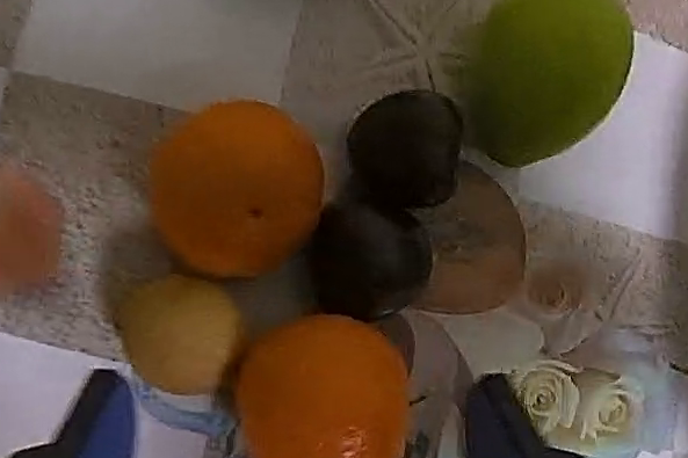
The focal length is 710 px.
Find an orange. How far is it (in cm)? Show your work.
Location: (237, 179)
Endpoints: (236, 101), (236, 277)
Size in pixels = 277 - 101 = 176 px
True size ~ 3.6 cm
Depth = focal length * true size / size in pixels = 710 * 3.6 / 176 = 14.5 cm
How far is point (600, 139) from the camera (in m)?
0.191
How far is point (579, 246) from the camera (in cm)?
18.5
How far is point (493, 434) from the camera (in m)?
0.104
